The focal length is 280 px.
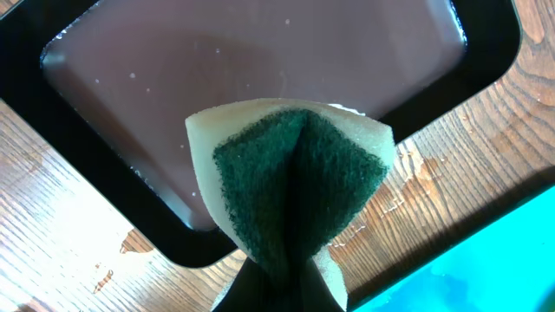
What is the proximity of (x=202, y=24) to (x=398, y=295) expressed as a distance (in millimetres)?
289

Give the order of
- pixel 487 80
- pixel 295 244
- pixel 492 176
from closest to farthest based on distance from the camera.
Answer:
pixel 295 244, pixel 487 80, pixel 492 176

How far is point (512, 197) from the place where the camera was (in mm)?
254

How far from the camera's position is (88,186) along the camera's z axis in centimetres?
21.8

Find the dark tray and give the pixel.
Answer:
(260, 60)

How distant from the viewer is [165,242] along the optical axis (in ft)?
0.66

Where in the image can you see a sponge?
(295, 173)

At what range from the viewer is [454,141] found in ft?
0.76

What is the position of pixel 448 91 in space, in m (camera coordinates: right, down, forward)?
(0.118, -0.045, 0.193)

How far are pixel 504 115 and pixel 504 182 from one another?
62 millimetres

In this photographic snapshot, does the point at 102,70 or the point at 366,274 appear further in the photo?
the point at 366,274

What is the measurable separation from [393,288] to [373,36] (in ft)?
0.73

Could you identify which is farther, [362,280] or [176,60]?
[362,280]

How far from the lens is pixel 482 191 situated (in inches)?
9.82

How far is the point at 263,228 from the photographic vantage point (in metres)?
0.07

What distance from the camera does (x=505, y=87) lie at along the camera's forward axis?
0.22 metres

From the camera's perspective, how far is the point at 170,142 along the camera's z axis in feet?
0.68

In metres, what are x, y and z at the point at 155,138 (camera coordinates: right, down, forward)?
(-0.090, -0.014, 0.206)

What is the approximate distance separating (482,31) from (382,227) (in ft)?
0.55
